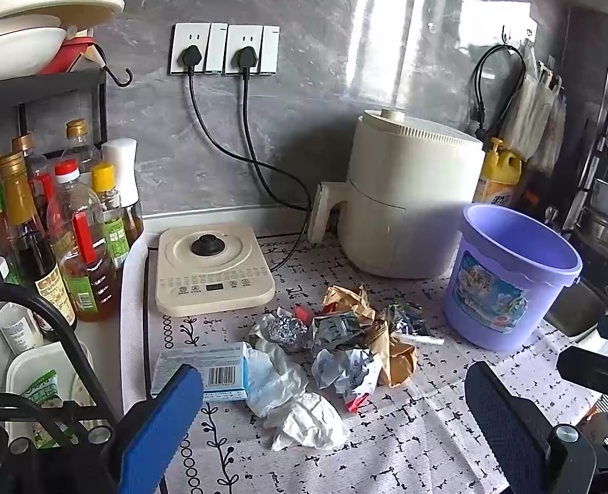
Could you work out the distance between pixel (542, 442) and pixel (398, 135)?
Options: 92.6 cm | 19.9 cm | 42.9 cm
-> 42.9 cm
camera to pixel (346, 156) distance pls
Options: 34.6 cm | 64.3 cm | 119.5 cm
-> 64.3 cm
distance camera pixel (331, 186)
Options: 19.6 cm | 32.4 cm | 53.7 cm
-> 53.7 cm
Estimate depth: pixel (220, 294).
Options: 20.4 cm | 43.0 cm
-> 43.0 cm
